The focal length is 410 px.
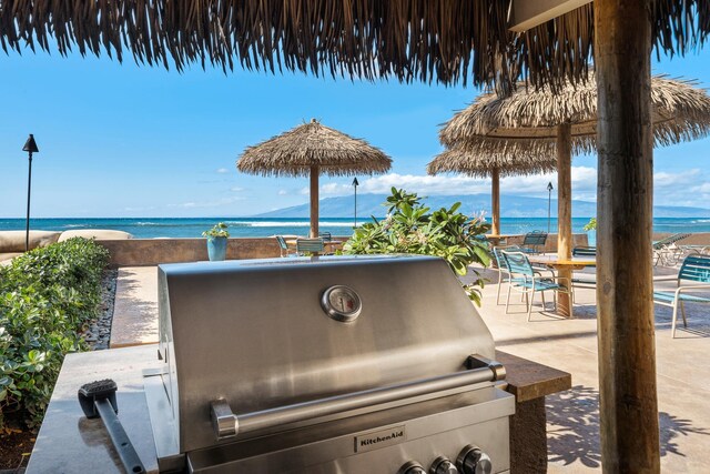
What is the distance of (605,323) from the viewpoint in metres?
1.35

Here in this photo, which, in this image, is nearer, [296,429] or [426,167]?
[296,429]

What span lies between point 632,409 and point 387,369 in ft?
3.20

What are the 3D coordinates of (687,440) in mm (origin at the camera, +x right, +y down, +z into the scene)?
(1843, 1126, 2260)

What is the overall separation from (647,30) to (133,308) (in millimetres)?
5539

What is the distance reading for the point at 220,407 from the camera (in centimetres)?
66

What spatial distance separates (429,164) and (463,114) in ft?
17.8

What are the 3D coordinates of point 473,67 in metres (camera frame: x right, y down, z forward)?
(0.65, -0.93, 2.23)

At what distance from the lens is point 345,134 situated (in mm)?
9758

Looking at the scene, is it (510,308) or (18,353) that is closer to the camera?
(18,353)

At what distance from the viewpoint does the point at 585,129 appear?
6020mm

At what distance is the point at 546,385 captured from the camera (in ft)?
3.75

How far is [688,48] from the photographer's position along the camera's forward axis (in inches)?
77.2

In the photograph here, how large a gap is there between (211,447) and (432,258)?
2.09ft

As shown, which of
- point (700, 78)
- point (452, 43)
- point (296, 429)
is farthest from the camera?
point (700, 78)

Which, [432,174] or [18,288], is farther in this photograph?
[432,174]

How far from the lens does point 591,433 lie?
7.79 feet

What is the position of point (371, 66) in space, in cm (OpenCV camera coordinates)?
(8, -90, 215)

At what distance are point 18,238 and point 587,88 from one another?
40.7 ft

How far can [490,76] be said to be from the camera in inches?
92.4

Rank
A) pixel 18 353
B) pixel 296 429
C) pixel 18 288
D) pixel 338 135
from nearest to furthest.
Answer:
pixel 296 429 < pixel 18 353 < pixel 18 288 < pixel 338 135

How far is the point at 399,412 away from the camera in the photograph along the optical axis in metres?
0.81

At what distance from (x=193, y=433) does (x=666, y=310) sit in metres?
6.52
